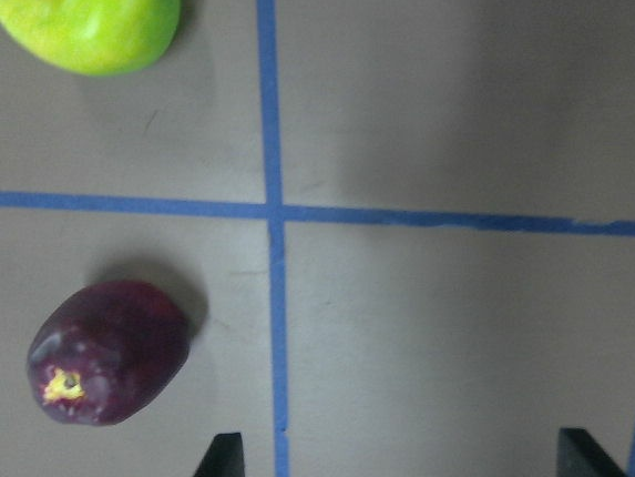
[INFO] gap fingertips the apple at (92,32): 22 cm
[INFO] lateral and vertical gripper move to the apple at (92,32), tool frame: left by 13 cm, up by 15 cm
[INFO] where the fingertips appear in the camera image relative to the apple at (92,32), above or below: below
